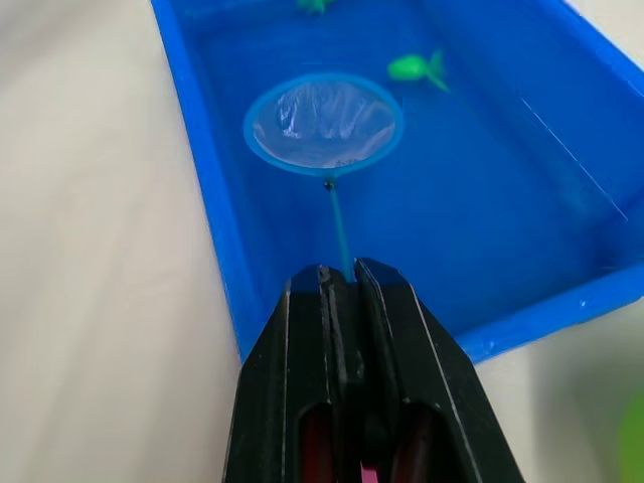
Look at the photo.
Prompt: Which one's nearer, the surface at (389, 123) or the surface at (177, 314)? Reply in plain English.
Response: Comparing the surface at (389, 123) and the surface at (177, 314), the smaller distance from the camera belongs to the surface at (389, 123).

Prompt: What depth would a depth sensor at the camera report for the surface at (192, 293)? No need to be exact. Reply in plain English.
Response: The distance from the camera to the surface at (192, 293) is 23 cm.

Prompt: What distance is the surface at (554, 40) from the camera at? No need to be exact. Reply in plain English.
Response: The distance between the lens and the surface at (554, 40) is 19 cm.

Prompt: What distance is the surface at (189, 336) from the camera at? No need to be exact. Reply in plain English.
Response: Relative to the camera, the surface at (189, 336) sits at a depth of 22 cm.

Prompt: I want to know how far the surface at (535, 413) is from the surface at (397, 116). No need to be exact. Reply in plain English.
Response: The actual distance between the surface at (535, 413) and the surface at (397, 116) is close to 15 cm.

Prompt: From the camera, how far is the surface at (535, 413)? No need to be exact. Reply in plain English.
Response: The surface at (535, 413) has a depth from the camera of 17 cm.

Prompt: Are the camera and the surface at (397, 116) separated by more than 10 cm?
Response: Yes.

